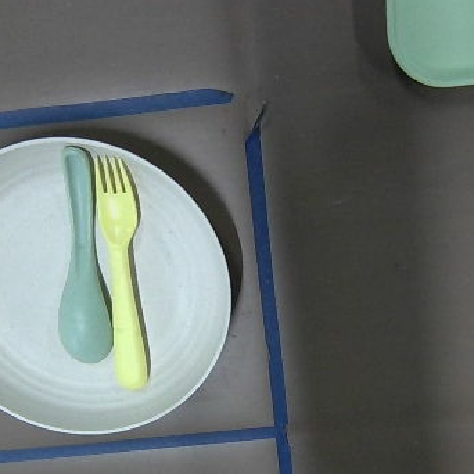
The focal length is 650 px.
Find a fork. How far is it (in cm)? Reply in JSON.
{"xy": [115, 191], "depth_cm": 40.7}
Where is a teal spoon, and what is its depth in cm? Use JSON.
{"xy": [83, 319], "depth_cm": 43.4}
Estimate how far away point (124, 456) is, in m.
0.485
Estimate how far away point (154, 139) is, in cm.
40.9
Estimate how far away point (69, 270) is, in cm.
43.1
